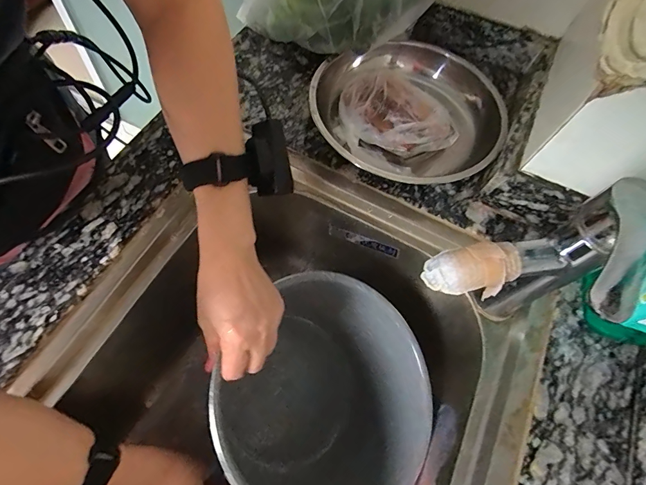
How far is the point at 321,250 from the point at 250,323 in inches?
9.36

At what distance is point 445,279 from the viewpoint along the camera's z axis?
0.28 meters

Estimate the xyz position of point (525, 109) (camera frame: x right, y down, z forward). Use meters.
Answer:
(0.236, -0.158, 0.457)

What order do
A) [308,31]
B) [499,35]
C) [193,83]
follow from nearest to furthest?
[193,83]
[308,31]
[499,35]

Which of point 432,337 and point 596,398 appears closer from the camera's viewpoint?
point 596,398

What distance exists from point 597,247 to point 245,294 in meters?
0.26

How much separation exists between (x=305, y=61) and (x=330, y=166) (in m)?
0.19

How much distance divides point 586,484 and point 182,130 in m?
0.45

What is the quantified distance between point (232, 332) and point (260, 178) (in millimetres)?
138

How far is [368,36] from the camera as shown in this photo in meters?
0.43

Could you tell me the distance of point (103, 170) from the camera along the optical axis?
38.6 cm

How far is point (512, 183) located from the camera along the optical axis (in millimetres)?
403

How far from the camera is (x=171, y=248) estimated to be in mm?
379

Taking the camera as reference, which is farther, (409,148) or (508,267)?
(409,148)

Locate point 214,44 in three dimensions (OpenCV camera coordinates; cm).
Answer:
(-8.6, -15.5, 27.5)

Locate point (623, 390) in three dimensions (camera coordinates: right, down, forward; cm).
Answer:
(27.7, 13.7, 37.0)

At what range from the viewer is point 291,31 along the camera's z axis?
473mm

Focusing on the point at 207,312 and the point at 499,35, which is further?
the point at 499,35

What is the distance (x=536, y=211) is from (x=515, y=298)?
4.37 inches

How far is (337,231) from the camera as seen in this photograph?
467 millimetres

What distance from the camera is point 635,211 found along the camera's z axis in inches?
9.75

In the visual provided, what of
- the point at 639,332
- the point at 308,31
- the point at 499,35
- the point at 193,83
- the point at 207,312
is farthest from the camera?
the point at 499,35

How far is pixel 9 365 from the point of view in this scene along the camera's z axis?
0.29 metres
